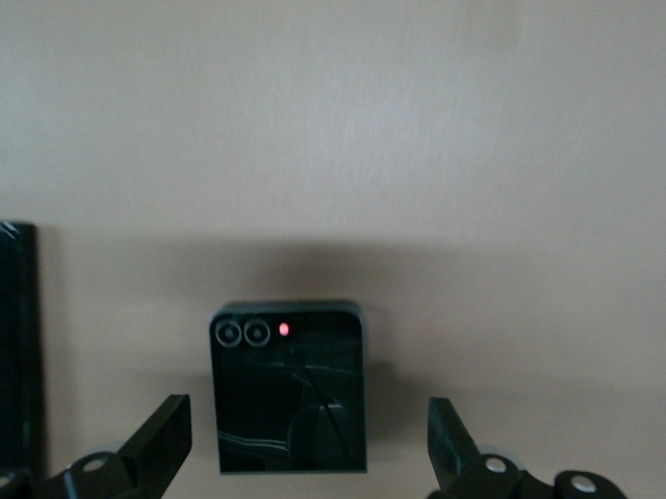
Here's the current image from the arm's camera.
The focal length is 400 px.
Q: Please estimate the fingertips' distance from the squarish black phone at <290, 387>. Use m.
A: It's 0.020 m.
